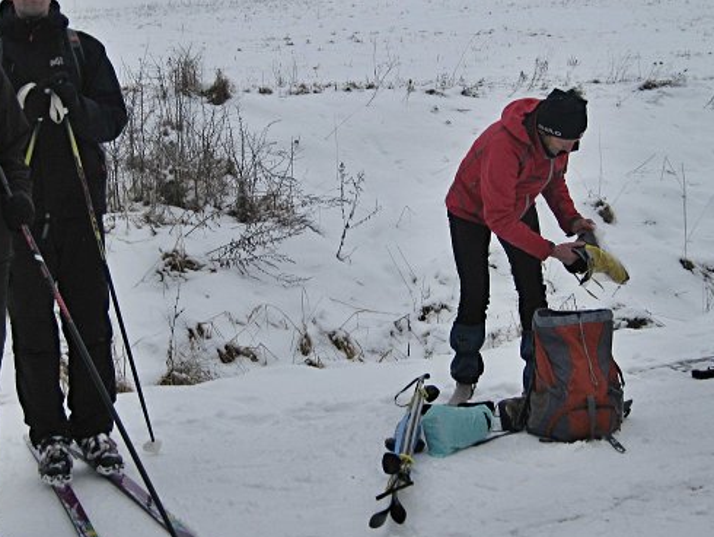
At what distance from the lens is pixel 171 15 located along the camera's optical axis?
20647 mm

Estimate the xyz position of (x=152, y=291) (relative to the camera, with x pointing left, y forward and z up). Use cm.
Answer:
(165, 661, -18)

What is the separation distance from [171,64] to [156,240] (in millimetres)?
3373

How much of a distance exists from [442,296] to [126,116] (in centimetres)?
379

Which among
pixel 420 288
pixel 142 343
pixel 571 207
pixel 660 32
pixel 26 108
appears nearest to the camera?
pixel 26 108

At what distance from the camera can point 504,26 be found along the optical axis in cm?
1787

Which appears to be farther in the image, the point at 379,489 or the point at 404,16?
the point at 404,16

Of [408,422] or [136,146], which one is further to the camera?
[136,146]

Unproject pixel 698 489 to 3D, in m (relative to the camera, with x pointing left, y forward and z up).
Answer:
(-1.54, 3.68, -0.99)

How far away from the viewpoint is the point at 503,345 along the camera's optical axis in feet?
20.2

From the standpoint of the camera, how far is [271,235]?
7410mm

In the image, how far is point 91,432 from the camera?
4.04 meters

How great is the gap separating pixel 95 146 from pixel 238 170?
4.22 m

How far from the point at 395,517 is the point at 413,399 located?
906mm

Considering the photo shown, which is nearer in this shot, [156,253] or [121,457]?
[121,457]

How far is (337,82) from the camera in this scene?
38.1 feet

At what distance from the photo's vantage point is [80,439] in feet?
13.3

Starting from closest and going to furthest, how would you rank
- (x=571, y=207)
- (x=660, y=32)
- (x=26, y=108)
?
(x=26, y=108) < (x=571, y=207) < (x=660, y=32)

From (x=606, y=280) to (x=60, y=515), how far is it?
557cm

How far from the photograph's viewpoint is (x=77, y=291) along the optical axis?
3906 millimetres

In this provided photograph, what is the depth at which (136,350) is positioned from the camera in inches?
233

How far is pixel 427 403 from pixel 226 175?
4.35 m

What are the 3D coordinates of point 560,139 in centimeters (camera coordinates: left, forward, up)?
(-105, 416, 67)
